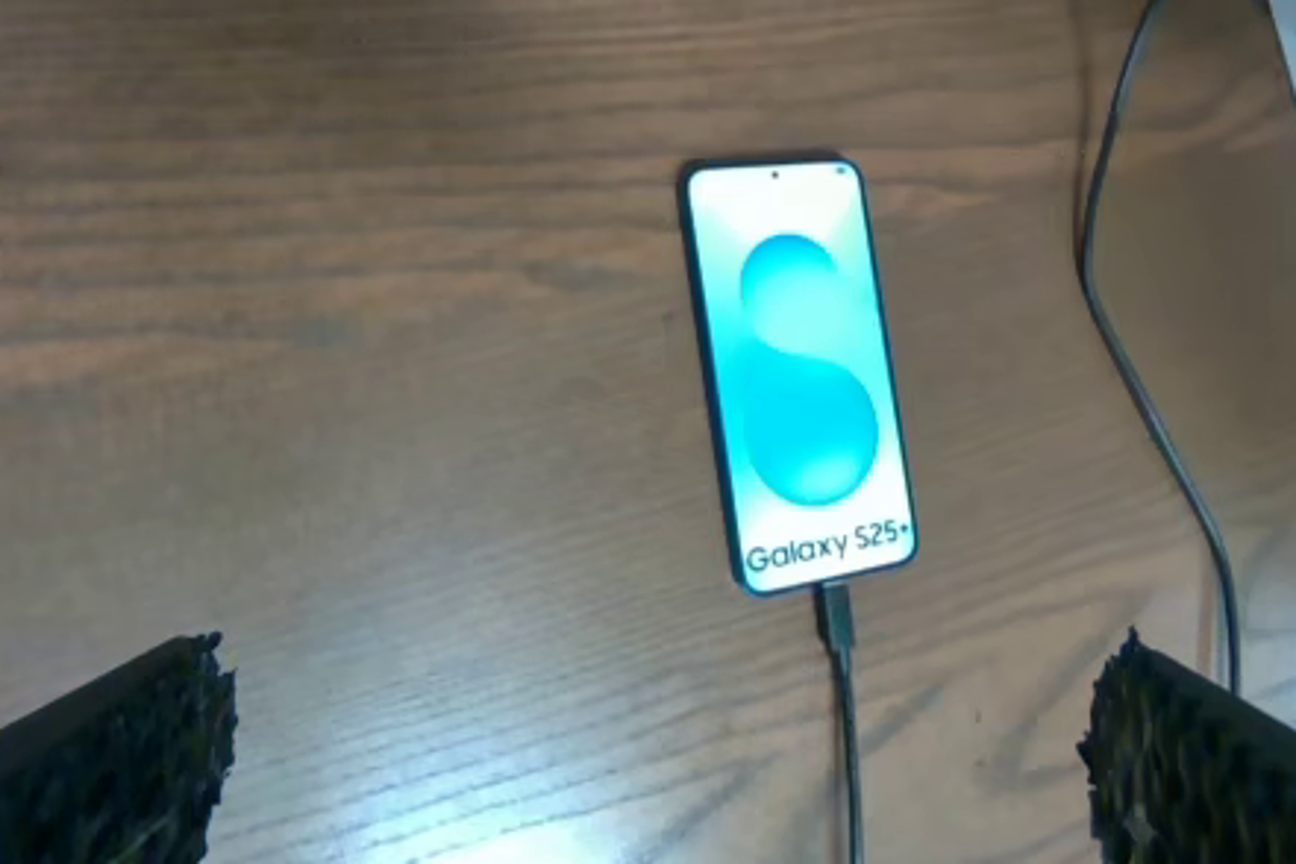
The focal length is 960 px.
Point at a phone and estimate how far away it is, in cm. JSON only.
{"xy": [774, 210], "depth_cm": 35.9}
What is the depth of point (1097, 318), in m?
0.418
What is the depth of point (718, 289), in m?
0.348
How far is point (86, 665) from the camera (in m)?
0.273
